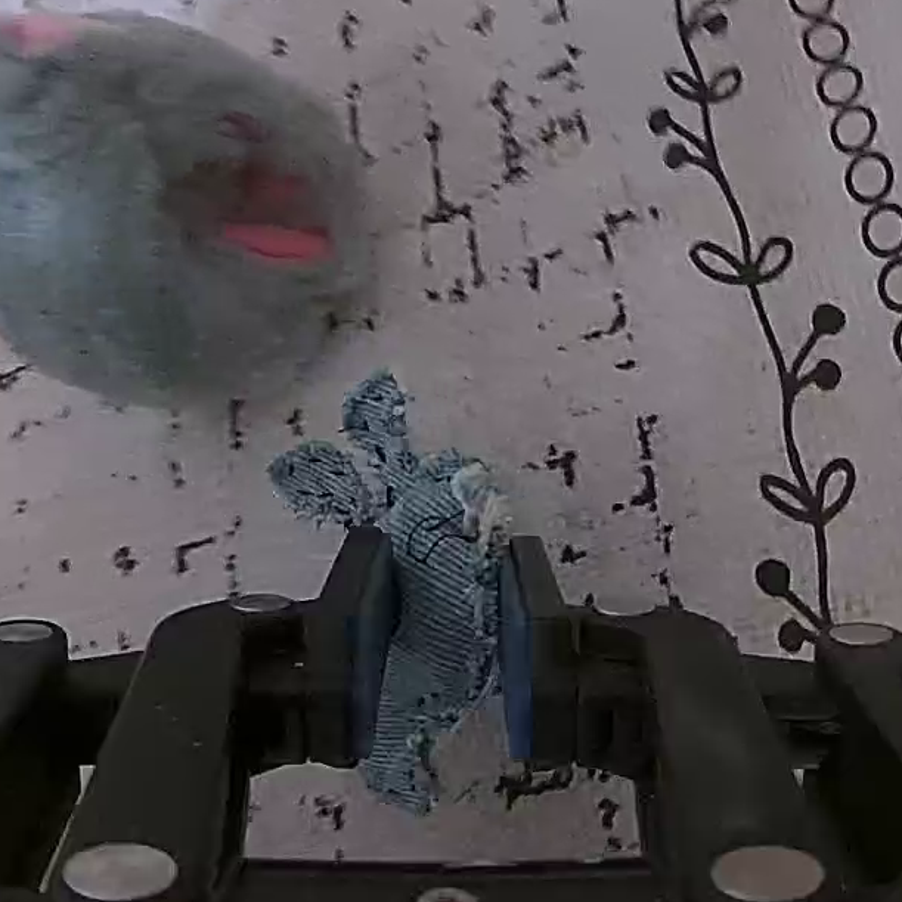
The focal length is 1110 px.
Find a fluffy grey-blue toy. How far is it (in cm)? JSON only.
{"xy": [157, 205], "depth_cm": 21.1}
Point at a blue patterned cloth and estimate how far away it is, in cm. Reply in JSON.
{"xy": [434, 505], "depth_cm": 13.7}
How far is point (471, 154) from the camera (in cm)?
25.3
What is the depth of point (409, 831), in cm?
19.9
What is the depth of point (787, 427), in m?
0.192
